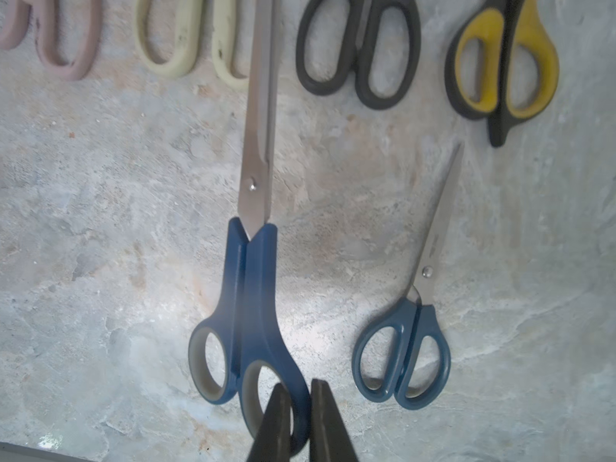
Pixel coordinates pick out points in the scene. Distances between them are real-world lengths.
Query: How far would I have to move to get from the point at (58,166) to the point at (373,41) in a straight line?
Result: roughly 8.2 in
Query: What is the distance between the camera and the point at (100,166)?
Result: 6.4 in from the camera.
Query: So how far away from us is the point at (373,41) in this picture?
Result: 6.1 in from the camera.
Query: How far is the point at (74,395) from me, looking through this camera?
Result: The depth is 6.9 in.
